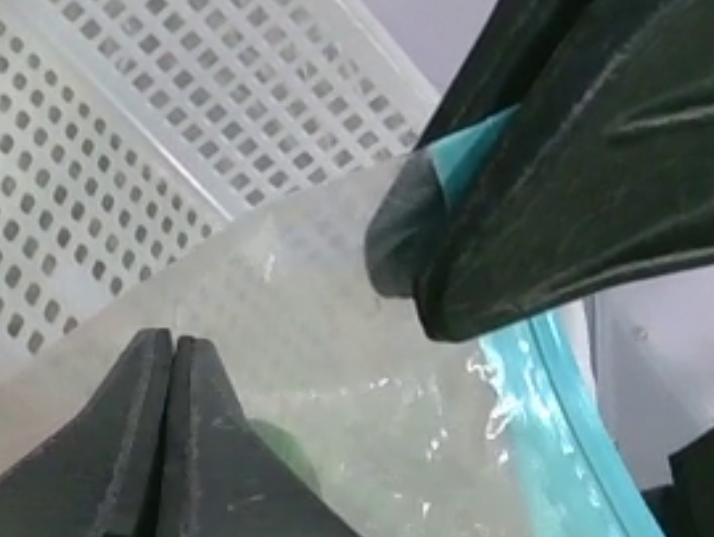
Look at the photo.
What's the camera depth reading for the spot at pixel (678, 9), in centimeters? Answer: 13.8
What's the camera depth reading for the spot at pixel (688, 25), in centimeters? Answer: 14.4
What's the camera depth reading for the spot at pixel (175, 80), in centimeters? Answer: 42.3
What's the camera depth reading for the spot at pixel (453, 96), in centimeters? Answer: 15.0
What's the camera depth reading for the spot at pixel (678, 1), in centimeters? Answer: 13.7
